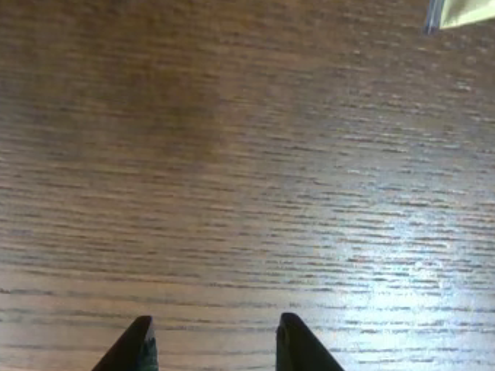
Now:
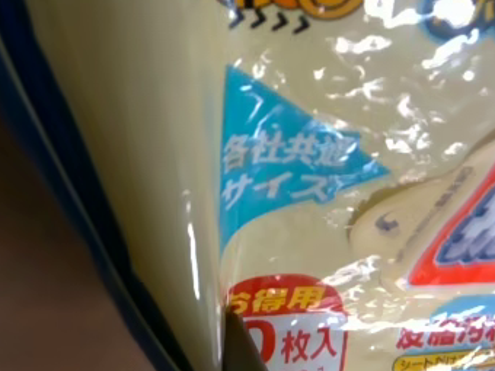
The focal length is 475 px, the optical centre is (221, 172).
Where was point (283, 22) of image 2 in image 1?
out of view
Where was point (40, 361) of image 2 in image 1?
[167, 122]
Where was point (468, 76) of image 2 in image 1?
out of view
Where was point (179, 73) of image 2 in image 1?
out of view
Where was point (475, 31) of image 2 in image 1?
out of view
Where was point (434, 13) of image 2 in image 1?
out of view
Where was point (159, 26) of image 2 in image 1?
out of view
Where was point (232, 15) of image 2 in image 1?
out of view
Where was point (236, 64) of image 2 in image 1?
out of view
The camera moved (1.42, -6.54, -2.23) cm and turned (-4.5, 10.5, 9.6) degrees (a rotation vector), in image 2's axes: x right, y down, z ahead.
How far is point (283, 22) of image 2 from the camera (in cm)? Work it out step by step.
Match in image 1: out of view, so can't triangulate
Estimated depth ≈ 8.5 cm
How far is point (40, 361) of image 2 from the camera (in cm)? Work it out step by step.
Match in image 1: (167, 122)
Lens distortion: small
Corrected for the turn = (167, 122) rotated by (4.5, -10.5, -9.6) degrees = (64, 99)
Parallax in y = 99 - 361 = -262 px
Pixels from centre = 99 - 172 = -73 px
Depth = (focal length · move down - pixels from centre · move ahead) / parallax = (475 · (-6.54) - (-73) · (-2.23)) / (-262) = (-3106.5 - 162.79) / (-262) = -3269.29 / (-262) = 12.5 cm
